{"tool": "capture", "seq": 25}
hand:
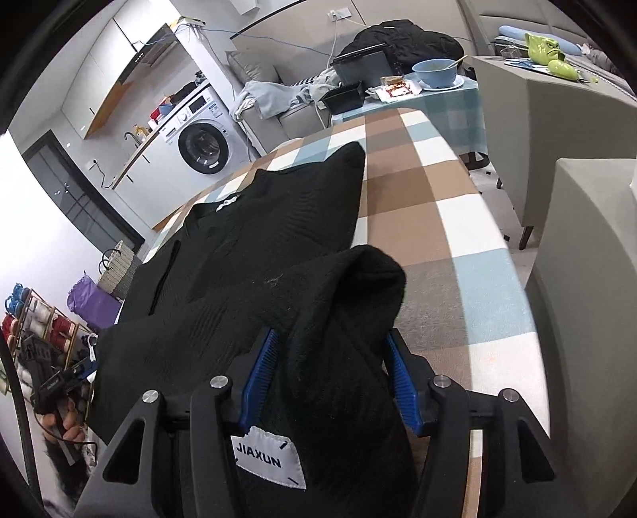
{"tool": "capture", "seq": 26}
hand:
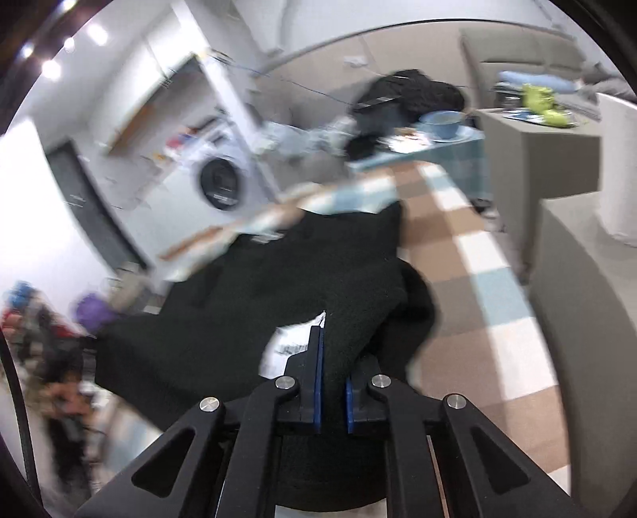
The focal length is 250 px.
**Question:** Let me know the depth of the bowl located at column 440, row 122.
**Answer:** 0.779 m

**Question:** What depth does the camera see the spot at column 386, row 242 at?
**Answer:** 0.288 m

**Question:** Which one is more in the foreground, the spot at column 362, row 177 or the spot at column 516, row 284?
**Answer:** The spot at column 516, row 284

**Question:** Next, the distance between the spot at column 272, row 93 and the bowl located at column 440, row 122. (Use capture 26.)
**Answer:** 1.487 m

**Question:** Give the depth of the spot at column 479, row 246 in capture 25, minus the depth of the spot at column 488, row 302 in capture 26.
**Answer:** -0.036 m

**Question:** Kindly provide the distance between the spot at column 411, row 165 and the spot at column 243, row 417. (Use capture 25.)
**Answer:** 0.271 m

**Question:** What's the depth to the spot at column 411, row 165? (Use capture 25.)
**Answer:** 0.242 m

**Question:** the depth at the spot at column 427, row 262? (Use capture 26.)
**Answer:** 0.254 m

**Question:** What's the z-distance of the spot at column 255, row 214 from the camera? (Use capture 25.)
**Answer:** 0.299 m

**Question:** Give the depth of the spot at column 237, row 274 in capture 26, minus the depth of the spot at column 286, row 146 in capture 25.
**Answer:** -0.085 m

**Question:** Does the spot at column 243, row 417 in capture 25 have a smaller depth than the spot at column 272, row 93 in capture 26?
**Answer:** Yes

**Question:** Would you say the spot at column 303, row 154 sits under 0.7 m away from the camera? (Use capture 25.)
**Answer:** Yes

